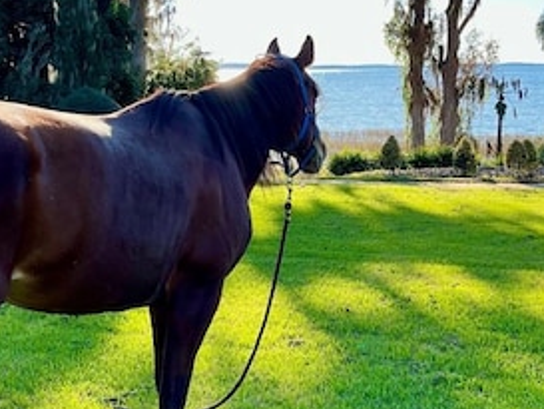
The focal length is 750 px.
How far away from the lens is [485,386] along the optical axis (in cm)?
340

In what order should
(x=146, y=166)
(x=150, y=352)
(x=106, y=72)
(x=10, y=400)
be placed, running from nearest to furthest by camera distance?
1. (x=146, y=166)
2. (x=10, y=400)
3. (x=150, y=352)
4. (x=106, y=72)

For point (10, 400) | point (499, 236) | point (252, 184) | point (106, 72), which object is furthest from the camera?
point (106, 72)

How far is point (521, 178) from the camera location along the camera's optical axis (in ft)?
46.2

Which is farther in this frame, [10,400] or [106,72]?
[106,72]

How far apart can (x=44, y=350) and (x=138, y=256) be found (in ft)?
6.91

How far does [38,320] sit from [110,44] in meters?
9.99

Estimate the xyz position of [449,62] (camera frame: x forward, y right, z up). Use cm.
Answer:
(1890, 449, 356)

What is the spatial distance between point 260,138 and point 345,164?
12.8m

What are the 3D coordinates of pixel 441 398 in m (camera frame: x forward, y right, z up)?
(3.26, 0.74, -0.85)

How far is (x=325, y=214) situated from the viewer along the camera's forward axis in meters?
9.25

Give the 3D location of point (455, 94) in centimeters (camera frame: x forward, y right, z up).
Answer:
(1890, 464, 276)

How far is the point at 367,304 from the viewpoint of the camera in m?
4.89

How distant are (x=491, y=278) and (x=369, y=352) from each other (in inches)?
83.8

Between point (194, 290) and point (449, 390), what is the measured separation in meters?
1.51

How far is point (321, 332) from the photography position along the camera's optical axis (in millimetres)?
4318

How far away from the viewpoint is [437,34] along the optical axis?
2084 cm

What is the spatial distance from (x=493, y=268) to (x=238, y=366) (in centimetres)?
310

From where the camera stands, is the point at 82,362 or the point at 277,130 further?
the point at 82,362

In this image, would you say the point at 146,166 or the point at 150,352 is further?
the point at 150,352

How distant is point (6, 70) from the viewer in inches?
538

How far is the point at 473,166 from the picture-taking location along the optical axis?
48.2 ft

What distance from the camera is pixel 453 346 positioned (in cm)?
403
